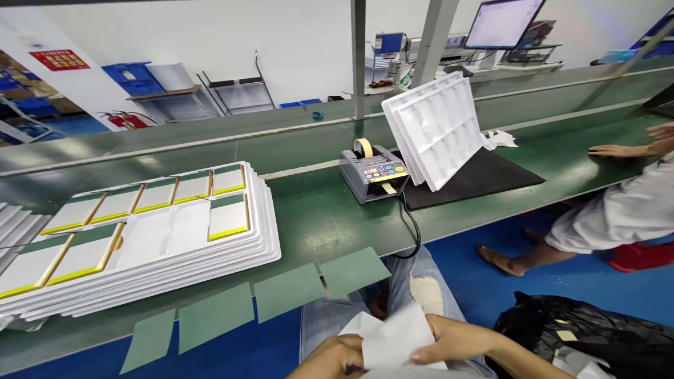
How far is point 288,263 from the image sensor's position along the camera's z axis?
374 mm

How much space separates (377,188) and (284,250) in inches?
11.15

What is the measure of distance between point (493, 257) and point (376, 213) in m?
1.113

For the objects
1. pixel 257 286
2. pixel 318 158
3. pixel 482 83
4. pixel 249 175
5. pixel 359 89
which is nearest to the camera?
pixel 257 286

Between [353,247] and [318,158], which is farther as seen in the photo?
[318,158]

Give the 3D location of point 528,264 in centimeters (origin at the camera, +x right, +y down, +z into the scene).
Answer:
(108.6, 55.9, 95.0)

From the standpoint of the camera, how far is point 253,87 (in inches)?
112.04

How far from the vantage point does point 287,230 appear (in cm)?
44.0

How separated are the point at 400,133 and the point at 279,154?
49.2cm

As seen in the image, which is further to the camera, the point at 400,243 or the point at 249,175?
the point at 249,175

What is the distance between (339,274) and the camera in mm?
344

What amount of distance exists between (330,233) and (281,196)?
0.694 ft

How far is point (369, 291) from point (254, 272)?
1.354 ft

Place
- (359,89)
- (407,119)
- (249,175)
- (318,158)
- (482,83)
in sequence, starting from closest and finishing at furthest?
(407,119), (249,175), (318,158), (359,89), (482,83)

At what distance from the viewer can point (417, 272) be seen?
17.92 inches

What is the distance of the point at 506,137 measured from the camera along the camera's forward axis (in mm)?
710

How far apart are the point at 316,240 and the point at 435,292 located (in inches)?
13.22

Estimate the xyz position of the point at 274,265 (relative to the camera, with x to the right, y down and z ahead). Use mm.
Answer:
(-133, 214, 377)

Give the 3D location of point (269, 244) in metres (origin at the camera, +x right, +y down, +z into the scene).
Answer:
(-0.136, 0.147, 0.358)

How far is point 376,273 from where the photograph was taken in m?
0.339

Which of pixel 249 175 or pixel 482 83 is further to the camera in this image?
pixel 482 83

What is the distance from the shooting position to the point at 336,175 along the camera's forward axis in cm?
59.9

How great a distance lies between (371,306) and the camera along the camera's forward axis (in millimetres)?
551
